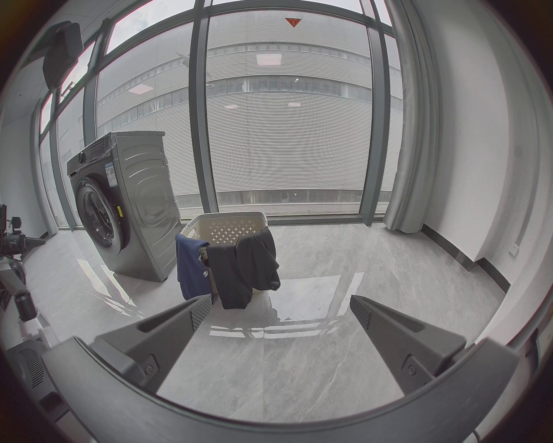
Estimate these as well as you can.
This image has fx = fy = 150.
**Question:** Of the surface at (x=155, y=238) and the surface at (x=239, y=102), which lies nearer to the camera?
**Answer:** the surface at (x=155, y=238)

**Question:** How far off is the surface at (x=242, y=146) from whoever took this picture (inches)?
**Answer:** ~44.5 in

**Question:** The surface at (x=319, y=89) nearer to the lens than the surface at (x=348, y=211)?
**Answer:** yes

**Question:** Report the depth value at the surface at (x=308, y=91). Give it in inches.
**Answer:** ~37.1 in

**Question:** Compute the depth of the surface at (x=328, y=261) in camera coordinates. Give it in inches.
**Answer:** ~36.2 in

